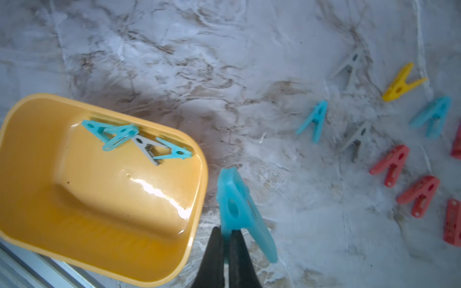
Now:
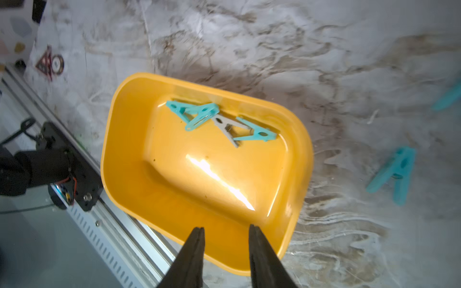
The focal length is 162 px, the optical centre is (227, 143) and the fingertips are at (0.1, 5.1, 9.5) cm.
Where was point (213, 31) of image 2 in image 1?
[134, 56]
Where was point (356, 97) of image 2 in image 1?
[251, 122]
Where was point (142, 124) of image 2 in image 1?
[51, 145]
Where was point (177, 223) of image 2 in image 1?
[94, 248]
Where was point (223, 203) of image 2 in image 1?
[146, 220]
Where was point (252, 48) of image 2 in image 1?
[171, 76]
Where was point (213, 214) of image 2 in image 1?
[135, 232]
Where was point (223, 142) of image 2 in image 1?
[144, 160]
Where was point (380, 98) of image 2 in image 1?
[266, 124]
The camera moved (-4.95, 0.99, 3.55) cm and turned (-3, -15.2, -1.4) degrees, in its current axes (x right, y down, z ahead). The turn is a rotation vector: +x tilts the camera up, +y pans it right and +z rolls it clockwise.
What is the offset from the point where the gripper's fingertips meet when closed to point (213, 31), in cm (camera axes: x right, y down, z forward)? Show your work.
In image 1: (134, 56)
Lens distortion: small
With the camera's turn undone = (134, 56) rotated by (3, 15.2, 1.4) degrees = (185, 53)
Disparity in x = 185 - 213 = -28 px
Pixels from centre = 185 - 227 = -42 px
Depth = (focal length * move right - pixels from centre * move ahead) / disparity = (162 * (-4.95) - (-42) * 3.55) / (-28) = (-801.9 - (-149.1)) / (-28) = -652.8 / (-28) = 23.3 cm
Right of the camera ~ -2.0 cm
Down from the camera ~ -15.0 cm
From the fingertips = (right, down, depth) - fingertips = (-2.0, -15.0, 23.3) - (0.1, 5.1, 9.5) = (-2.1, -20.1, 13.8) cm
Is that point where the fingertips would close? no
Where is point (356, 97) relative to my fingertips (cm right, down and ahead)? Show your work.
In image 1: (251, 122)
Lens distortion: small
With the camera's turn undone = (251, 122) rotated by (3, 15.2, 1.4) degrees = (299, 112)
Disparity in x = 299 - 356 = -57 px
Pixels from centre = 299 - 227 = 72 px
Depth = (focal length * move right - pixels from centre * move ahead) / disparity = (162 * (-4.95) - 72 * 3.55) / (-57) = (-801.9 - 255.6) / (-57) = -1057.5 / (-57) = 18.6 cm
Right of the camera ~ 14.9 cm
Down from the camera ~ -5.0 cm
From the fingertips = (right, down, depth) - fingertips = (14.9, -5.0, 18.6) - (0.1, 5.1, 9.5) = (14.8, -10.1, 9.1) cm
Is that point where the fingertips would close? no
